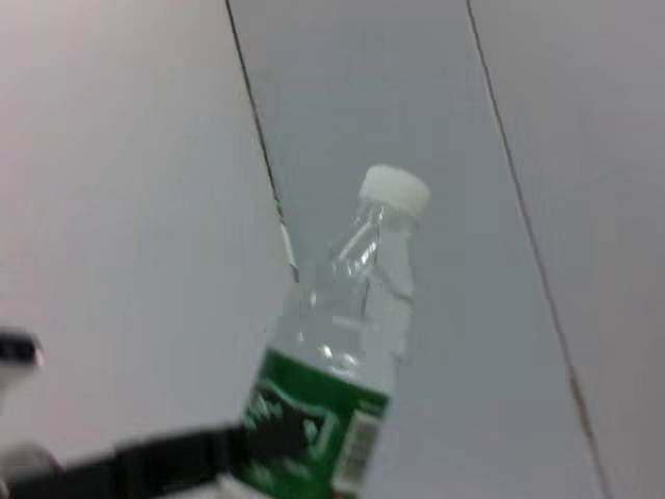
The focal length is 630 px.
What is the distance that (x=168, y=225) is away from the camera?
752mm

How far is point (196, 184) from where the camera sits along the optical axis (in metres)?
0.78

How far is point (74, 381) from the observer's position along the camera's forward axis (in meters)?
0.68

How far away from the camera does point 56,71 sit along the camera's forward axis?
0.72m

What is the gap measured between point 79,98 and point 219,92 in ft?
0.55

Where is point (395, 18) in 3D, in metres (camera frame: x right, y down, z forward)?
(0.049, -0.205, 0.556)

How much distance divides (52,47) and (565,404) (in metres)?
0.66

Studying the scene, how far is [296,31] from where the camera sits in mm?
701

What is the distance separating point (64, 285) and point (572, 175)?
532 millimetres

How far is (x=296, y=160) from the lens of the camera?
2.472 feet

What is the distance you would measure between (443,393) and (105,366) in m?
0.37

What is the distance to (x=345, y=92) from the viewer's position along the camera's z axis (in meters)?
0.64

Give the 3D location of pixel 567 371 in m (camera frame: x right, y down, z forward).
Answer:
(0.169, 0.089, 0.468)

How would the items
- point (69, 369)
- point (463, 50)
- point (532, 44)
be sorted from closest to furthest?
point (532, 44), point (463, 50), point (69, 369)

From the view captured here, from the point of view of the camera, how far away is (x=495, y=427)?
546mm

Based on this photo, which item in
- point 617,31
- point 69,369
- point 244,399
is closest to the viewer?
point 617,31

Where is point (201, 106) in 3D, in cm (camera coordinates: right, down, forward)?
(-17.4, -18.2, 79.4)

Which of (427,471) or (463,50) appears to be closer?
(463,50)

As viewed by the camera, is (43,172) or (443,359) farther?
(43,172)

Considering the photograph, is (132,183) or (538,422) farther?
(132,183)

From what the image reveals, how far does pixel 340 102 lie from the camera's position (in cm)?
65.3

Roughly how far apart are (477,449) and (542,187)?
255mm

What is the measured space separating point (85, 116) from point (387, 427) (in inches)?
19.34
